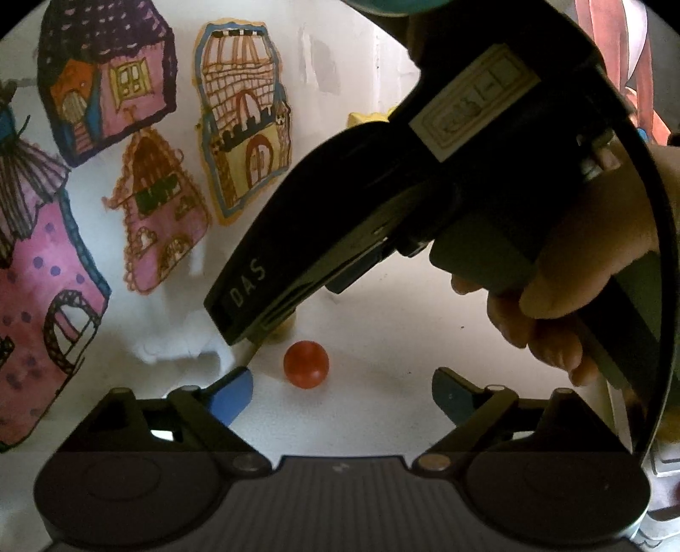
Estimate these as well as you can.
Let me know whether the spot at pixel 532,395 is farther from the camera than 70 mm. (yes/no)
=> yes
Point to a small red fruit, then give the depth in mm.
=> 306,364, 157 mm
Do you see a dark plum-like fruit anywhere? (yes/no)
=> no
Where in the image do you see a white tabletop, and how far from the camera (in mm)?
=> 383,340, 193 mm
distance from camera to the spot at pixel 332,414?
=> 153 mm
